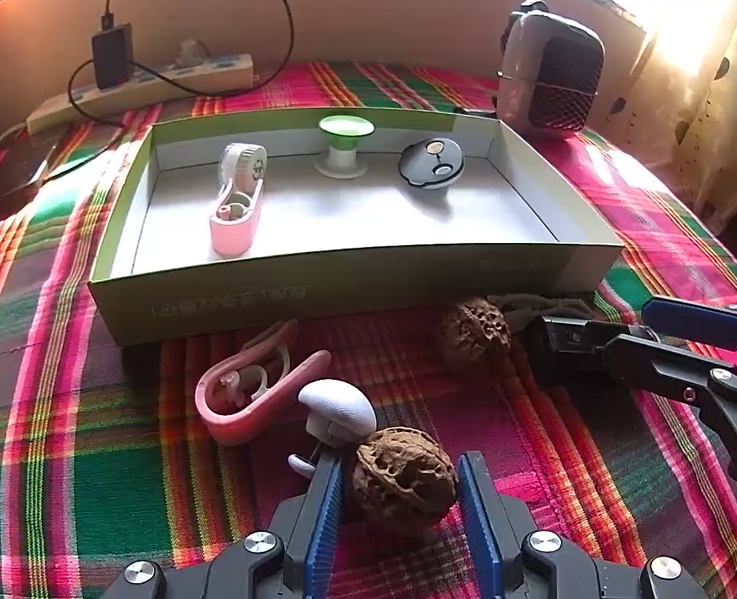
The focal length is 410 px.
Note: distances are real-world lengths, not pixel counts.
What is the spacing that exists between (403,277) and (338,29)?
46.0 cm

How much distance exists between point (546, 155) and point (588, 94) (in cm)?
9.1

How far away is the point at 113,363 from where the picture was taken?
0.139 meters

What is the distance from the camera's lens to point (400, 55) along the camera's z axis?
0.502 m

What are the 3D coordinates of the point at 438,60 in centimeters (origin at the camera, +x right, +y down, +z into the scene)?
(9.2, -35.3, 51.8)

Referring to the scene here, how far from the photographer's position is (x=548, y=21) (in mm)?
277

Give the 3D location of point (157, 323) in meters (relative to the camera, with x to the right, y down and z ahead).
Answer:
(-0.080, 0.006, 0.139)

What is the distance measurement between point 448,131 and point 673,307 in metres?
0.190

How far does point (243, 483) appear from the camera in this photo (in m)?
0.115

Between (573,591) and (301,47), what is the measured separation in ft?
1.879

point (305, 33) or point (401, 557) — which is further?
point (305, 33)

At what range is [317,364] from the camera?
130 millimetres

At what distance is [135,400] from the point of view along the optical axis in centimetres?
12.9

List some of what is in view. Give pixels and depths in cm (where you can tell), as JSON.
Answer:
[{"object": "box", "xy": [347, 294], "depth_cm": 15.7}, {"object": "pink tape dispenser", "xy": [238, 201], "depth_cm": 19.8}, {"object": "walnut", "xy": [404, 488], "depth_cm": 9.7}, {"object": "dark round gadget", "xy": [431, 163], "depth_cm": 23.9}, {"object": "plaid cloth", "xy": [35, 507]}, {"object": "green-topped spool", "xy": [344, 146], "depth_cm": 23.2}]

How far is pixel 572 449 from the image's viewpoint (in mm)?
136

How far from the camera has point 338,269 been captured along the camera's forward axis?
0.482ft

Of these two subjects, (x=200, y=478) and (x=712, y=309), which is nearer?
(x=200, y=478)

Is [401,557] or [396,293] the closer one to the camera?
[401,557]
